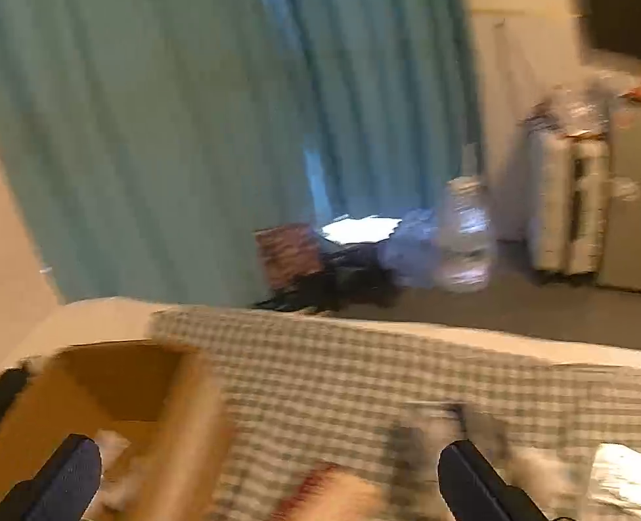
Input: Depth to pixel (446, 140), please. Answer in meters. Return JSON.
Output: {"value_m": 1.89}
Input: Pixel (602, 227) — depth, in meters? Return JSON.
Output: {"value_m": 1.36}
Input: Distance from camera: which is greater, pixel (235, 29) or pixel (376, 407)? Return JSON.
Output: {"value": "pixel (235, 29)"}
Input: How much distance lies between pixel (506, 88) and pixel (376, 407), point to point, in meters? Return JSON.
Output: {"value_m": 1.71}
Input: Please determine whether pixel (261, 115) is closer to the camera than pixel (309, 482). Return JSON.
Output: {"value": false}
Input: Pixel (506, 88) is less than 3 meters from camera, true? Return JSON.
Output: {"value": true}
Input: Estimate the distance that separates pixel (235, 29) and pixel (309, 482). Answer in meters. Return JSON.
Output: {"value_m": 1.71}
